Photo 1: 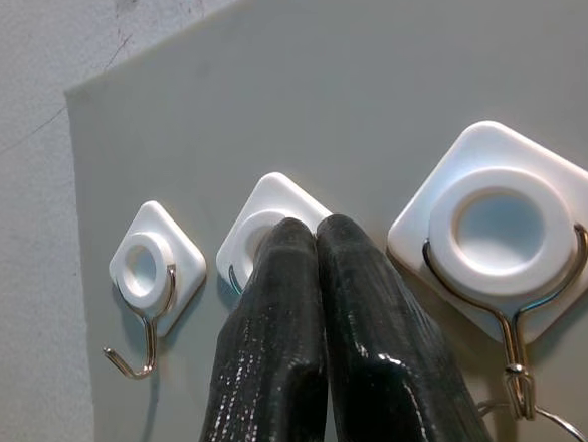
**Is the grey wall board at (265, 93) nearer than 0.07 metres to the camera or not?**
Nope

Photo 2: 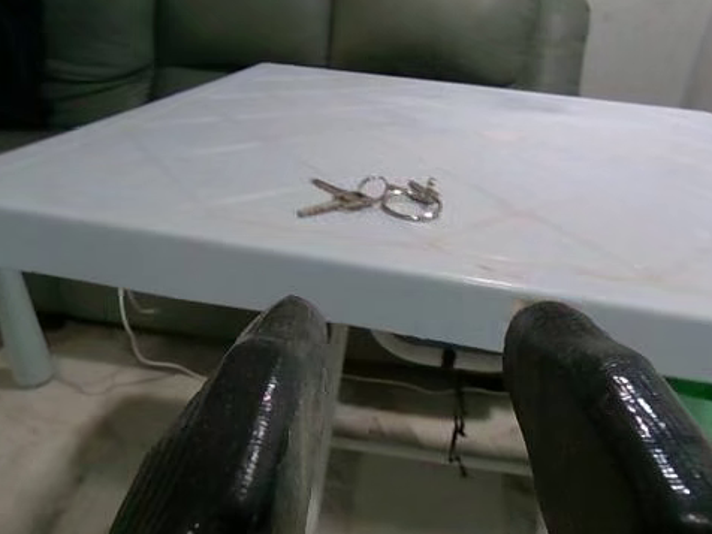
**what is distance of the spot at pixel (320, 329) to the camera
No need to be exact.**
The depth is 0.10 metres.

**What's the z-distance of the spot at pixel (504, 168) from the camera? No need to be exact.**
The spot at pixel (504, 168) sits about 0.49 metres away.

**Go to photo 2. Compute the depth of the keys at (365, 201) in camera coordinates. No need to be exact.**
It's 0.38 metres away.

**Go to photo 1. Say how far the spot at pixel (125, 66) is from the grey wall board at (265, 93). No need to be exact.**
I get 0.09 metres.

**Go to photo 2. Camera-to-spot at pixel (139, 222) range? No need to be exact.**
0.33 metres or so.

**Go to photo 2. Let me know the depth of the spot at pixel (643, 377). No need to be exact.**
Close to 0.07 metres.

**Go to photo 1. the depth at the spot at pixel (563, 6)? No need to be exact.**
0.10 metres.

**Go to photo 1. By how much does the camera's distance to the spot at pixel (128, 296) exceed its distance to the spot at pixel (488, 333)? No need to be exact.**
0.07 metres more distance.

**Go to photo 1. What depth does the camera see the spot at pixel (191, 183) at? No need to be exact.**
The camera is 0.17 metres from the spot at pixel (191, 183).

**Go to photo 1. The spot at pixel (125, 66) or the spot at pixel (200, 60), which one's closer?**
the spot at pixel (200, 60)

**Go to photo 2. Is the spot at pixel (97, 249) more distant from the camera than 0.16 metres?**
Yep

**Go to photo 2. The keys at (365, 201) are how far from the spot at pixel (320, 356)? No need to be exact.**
I get 0.30 metres.

